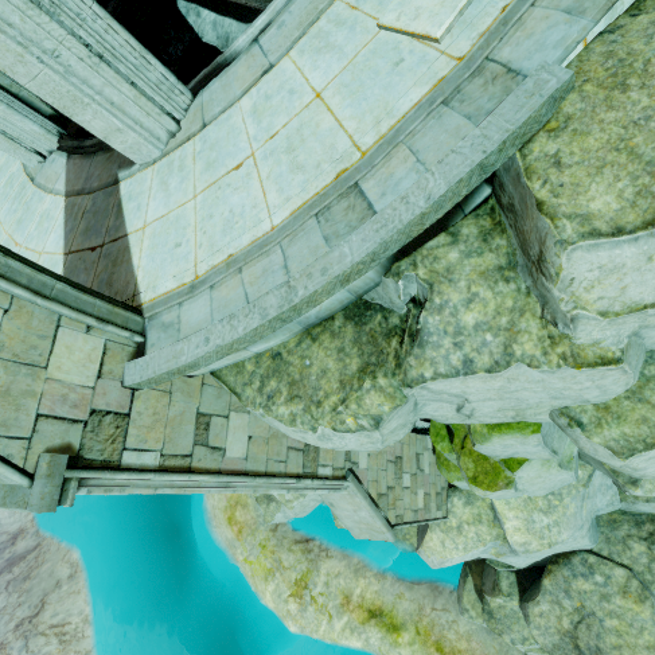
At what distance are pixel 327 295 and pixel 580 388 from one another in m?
2.17

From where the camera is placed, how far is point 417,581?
16.2 m

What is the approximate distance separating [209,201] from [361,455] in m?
5.30

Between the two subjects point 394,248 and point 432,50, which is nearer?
point 394,248

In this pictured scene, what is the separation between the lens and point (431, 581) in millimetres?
15966

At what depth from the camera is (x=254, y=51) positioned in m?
5.12

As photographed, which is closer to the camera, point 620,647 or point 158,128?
point 158,128

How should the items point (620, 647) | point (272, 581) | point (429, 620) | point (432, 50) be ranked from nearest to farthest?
point (432, 50)
point (620, 647)
point (429, 620)
point (272, 581)

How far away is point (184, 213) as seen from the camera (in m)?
4.86

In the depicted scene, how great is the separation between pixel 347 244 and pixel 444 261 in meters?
0.89

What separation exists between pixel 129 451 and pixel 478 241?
377 cm

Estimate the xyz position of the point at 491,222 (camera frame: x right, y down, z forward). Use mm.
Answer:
(1365, -865, 3499)

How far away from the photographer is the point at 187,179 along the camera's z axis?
505 cm

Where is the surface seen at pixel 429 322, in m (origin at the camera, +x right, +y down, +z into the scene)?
(0.86, -0.04, 3.55)

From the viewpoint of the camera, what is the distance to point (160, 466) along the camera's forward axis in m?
4.53

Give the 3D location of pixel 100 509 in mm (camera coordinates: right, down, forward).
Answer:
(-15164, 12244, 29728)

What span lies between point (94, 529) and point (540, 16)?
3438 cm

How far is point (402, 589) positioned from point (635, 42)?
18048 mm

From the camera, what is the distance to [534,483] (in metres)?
8.47

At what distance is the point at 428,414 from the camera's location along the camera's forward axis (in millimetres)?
4386

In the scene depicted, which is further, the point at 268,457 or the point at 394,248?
the point at 268,457

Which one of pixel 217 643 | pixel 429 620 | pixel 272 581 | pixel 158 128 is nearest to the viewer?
pixel 158 128

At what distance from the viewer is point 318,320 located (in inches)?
165
